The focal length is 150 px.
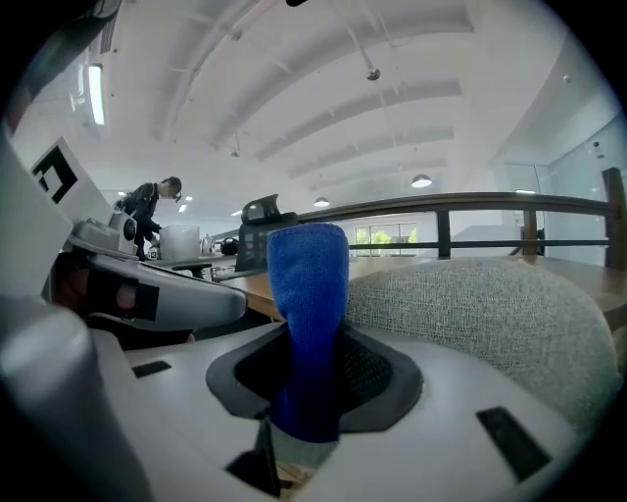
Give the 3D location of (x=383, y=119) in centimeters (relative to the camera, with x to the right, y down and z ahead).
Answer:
(155.3, -296.8, 253.0)

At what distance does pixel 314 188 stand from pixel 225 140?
3619mm

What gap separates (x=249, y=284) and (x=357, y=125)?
13.470 ft

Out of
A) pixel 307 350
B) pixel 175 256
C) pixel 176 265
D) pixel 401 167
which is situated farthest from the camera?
pixel 401 167

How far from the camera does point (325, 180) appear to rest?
5.140 metres

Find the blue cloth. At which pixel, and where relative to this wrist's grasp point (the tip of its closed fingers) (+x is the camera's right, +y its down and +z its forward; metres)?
[309,314], offset (0.003, -0.013, -0.018)

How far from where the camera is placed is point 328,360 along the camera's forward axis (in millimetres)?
87

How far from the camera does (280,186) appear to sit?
5330 millimetres

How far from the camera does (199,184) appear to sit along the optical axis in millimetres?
4089

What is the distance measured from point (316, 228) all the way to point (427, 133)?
4671 mm

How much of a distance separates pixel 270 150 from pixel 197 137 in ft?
6.209

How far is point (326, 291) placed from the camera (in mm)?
92

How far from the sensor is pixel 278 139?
3201mm

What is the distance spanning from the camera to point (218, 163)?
3.447m

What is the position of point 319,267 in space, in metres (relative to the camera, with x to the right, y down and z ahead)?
(0.003, 0.011, 0.093)

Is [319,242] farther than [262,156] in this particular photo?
No

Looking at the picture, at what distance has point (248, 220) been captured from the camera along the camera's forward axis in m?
0.946

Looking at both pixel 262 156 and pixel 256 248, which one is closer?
pixel 256 248
